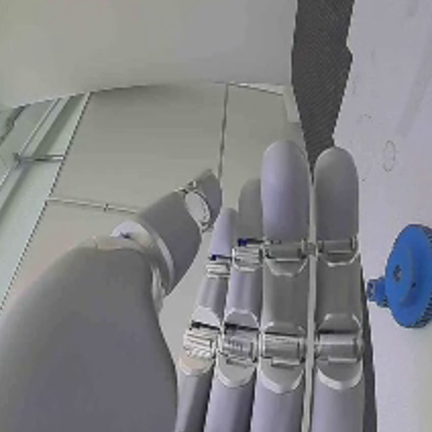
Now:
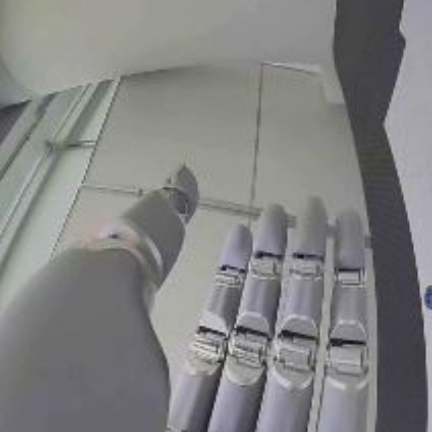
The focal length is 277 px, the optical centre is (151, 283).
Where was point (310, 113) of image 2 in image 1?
[273, 131]
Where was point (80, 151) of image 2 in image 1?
[48, 165]
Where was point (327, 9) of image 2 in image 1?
[290, 30]
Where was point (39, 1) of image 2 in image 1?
[11, 13]
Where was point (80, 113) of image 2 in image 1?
[49, 127]
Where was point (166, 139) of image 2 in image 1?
[131, 155]
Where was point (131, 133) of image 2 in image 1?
[98, 149]
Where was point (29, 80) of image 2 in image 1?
out of view
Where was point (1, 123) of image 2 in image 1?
out of view
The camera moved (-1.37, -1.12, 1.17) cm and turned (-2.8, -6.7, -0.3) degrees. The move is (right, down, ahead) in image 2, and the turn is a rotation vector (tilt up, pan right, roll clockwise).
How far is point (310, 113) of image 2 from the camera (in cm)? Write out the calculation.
In image 1: (273, 131)
Lens distortion: too large to triangulate
Depth ≈ 120.8 cm
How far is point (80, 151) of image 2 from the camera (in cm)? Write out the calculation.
In image 1: (48, 165)
Lens distortion: too large to triangulate
Depth ≈ 186.7 cm
